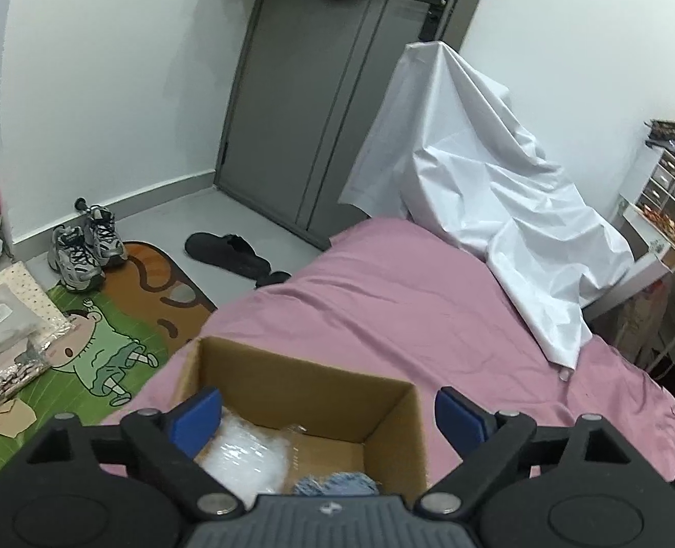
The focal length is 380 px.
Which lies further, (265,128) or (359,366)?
(265,128)

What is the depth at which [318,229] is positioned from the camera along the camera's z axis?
1.363m

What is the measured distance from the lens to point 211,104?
126.0cm

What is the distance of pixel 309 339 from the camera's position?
0.370 metres

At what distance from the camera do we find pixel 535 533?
0.146 ft

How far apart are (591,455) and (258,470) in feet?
0.680

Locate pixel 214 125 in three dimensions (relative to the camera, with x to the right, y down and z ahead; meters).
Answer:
(-0.464, -0.576, 1.337)

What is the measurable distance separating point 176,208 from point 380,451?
4.194 ft

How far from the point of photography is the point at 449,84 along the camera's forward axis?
65.4 cm

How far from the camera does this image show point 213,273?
108.0 cm

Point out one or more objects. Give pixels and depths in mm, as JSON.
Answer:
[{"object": "black slipper", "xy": [226, 254], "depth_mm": 1093}, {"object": "pink bed sheet", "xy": [385, 292], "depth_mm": 469}, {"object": "white sheet", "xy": [487, 190], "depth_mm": 728}, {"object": "grey door", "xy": [323, 88], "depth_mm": 1149}, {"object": "cartoon mat", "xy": [93, 349], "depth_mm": 732}, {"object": "blue fuzzy cloth", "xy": [334, 484], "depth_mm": 223}]

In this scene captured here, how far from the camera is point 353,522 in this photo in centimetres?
5.3

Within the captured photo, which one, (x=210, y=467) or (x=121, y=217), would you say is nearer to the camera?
(x=210, y=467)

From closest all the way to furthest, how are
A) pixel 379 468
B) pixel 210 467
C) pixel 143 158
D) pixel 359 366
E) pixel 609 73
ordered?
pixel 210 467, pixel 379 468, pixel 359 366, pixel 609 73, pixel 143 158

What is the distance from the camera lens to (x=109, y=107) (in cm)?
90.2

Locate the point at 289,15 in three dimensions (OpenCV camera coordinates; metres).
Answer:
(-0.159, -0.896, 1.088)

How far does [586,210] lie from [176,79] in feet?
3.995

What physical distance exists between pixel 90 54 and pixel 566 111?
1.275m
